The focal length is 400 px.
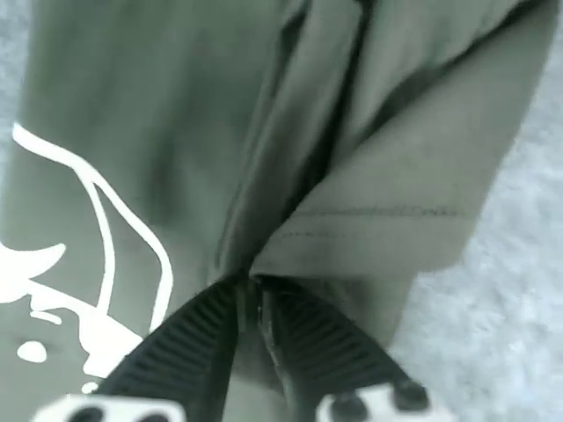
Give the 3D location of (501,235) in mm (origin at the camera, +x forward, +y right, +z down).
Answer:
(112, 64, 8)

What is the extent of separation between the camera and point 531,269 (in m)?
0.118

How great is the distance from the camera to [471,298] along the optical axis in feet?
0.406

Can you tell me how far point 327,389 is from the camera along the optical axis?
0.271ft

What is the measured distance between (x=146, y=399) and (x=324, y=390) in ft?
0.118

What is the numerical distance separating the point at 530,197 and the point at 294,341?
0.237ft

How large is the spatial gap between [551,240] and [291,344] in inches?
3.10

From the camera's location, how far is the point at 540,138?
0.097 meters

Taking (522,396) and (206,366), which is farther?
(522,396)

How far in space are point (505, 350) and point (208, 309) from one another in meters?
0.102

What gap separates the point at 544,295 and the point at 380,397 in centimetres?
7.9

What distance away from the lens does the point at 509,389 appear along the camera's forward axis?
14.5 centimetres

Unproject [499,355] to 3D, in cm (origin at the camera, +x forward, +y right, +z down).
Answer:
(13.6, 7.7, 5.0)

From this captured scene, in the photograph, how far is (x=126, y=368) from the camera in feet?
0.289

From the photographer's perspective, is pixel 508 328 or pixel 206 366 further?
pixel 508 328

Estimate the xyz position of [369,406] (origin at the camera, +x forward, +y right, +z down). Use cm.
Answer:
(7.4, 1.8, 3.7)

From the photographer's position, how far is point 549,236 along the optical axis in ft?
0.366

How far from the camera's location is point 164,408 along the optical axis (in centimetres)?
7.4

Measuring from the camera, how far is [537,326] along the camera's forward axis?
0.426 feet

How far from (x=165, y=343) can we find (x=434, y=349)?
90mm
